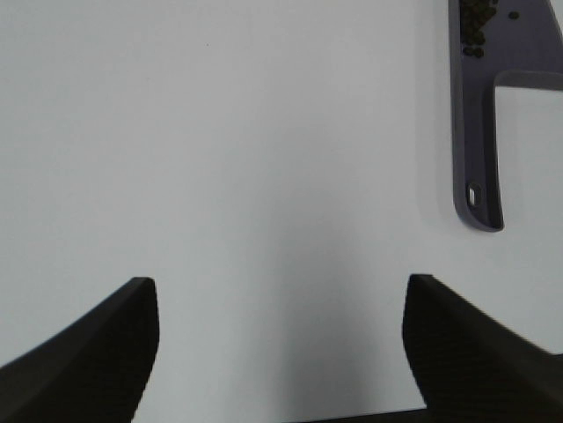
From where this photo was taken, how far away is the dustpan handle located at column 475, row 133, in millimeters? Leave out the unit.
364
please estimate depth for the beans located at column 478, row 18
Give it in millimeters. Leave out the unit.
391
Find the distance between point column 361, row 122 and the camera. Give it in millimeters. Leave out the unit.
369
Tell me the distance from the viewpoint to point column 525, row 176. Give it in millimeters. Leave out the unit.
353
Is it the case that point column 281, row 70 is closer to the camera than point column 158, row 404? (yes/no)
no
what depth is point column 135, row 232 at
Give it in millimeters. Leave out the unit.
345
Estimate the real-world distance between point column 158, row 404 and the dustpan handle located at column 475, row 133. Give it in millimeters. Leave out the unit.
322
